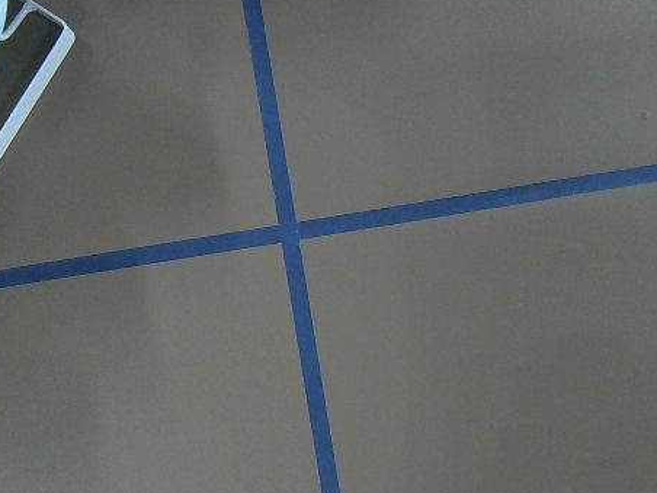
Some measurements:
**Question:** Tell me the distance from the camera to the surface at (570, 314). Use metres. Return JSON.
**Answer:** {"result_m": 0.375}

**Question:** How far does the camera sit from the surface at (212, 431)? Use metres. Return JSON.
**Answer:** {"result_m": 0.363}

**Question:** Estimate how far from the lens the surface at (412, 284) is. Use metres. Return JSON.
**Answer:** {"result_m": 0.373}

**Question:** Tell me how far it is between the surface at (117, 355) and the surface at (404, 22). Use metres. Return JSON.
**Answer:** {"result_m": 0.242}

**Question:** Please give distance of the surface at (412, 284) from the surface at (212, 346). Use metres. Return JSON.
**Answer:** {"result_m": 0.114}

**Question:** Tell me how far into the scene the surface at (404, 22) sits, measured from the camera. Use metres. Return JSON.
**Answer:** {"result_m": 0.382}

